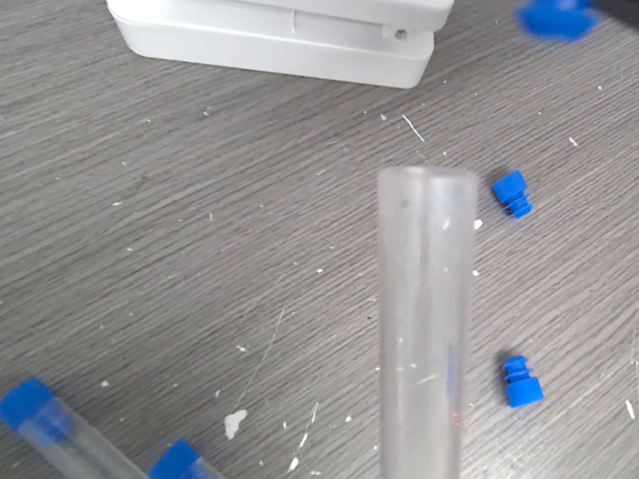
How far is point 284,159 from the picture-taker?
0.764 ft

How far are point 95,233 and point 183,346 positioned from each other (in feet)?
0.185

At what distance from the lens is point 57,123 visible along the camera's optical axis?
0.227 m

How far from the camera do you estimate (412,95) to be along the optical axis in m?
0.253

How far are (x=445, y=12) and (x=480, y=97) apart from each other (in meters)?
0.064

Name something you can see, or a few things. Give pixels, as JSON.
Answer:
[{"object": "held tube", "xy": [424, 340]}]

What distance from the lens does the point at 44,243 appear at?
209 mm

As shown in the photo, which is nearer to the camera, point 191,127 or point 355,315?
point 355,315

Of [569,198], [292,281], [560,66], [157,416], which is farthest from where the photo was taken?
[560,66]

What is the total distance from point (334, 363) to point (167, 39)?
0.150 metres

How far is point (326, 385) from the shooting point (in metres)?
0.200

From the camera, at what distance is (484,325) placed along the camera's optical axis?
21.5 cm

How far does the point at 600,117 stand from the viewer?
26.4 cm

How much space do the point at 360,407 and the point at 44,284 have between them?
0.435 ft

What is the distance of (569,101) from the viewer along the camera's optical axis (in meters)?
0.265

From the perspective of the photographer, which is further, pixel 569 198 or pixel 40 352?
pixel 569 198

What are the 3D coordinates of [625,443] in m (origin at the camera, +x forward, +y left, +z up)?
(0.202, -0.151, -0.094)

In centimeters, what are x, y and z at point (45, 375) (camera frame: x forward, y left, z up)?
(19.3, 10.0, -4.9)
